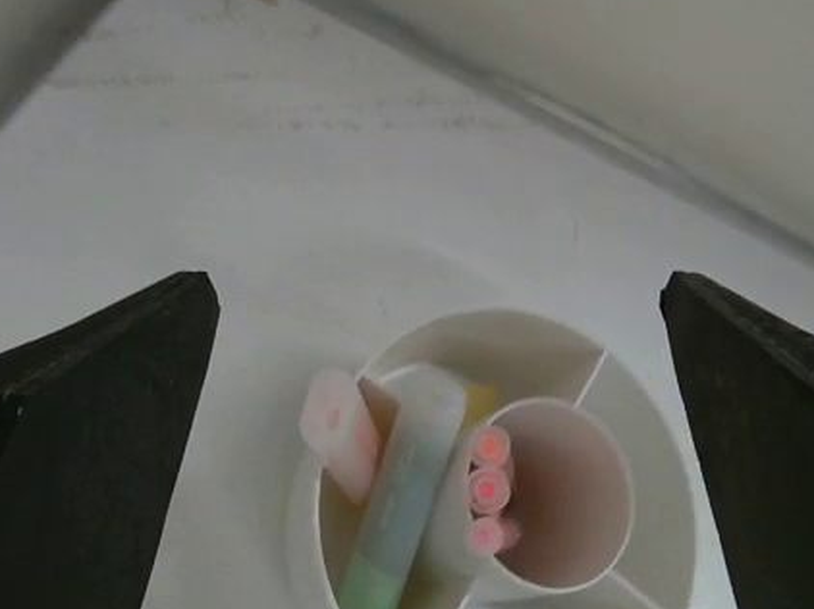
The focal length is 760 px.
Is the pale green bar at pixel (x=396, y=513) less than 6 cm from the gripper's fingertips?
No

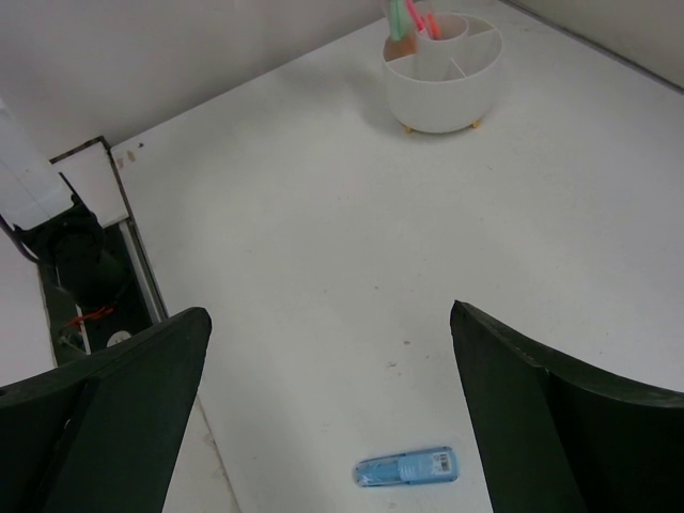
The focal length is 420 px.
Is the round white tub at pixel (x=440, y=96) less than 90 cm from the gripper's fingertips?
Yes

